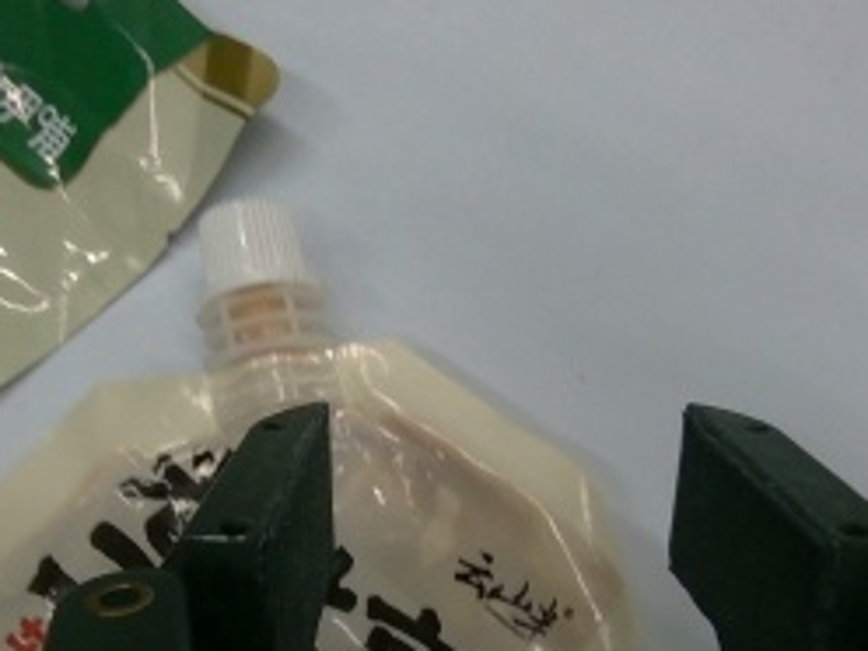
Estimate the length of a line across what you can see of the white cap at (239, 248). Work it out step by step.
Real span ≈ 1.7 cm
Edges: (205, 255), (295, 237)
Apparent span = √((295 - 205)² + (255 - 237)²) = 92 px
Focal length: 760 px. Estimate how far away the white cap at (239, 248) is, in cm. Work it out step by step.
Depth = focal length · real span / apparent span = 760 · 1.7 / 92 = 14.0 cm
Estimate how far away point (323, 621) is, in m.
0.116
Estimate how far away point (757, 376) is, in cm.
14.1
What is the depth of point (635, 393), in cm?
13.9
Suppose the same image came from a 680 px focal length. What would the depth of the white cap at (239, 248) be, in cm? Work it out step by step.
Depth = focal length · real span / apparent span = 680 · 1.7 / 92 = 12.6 cm
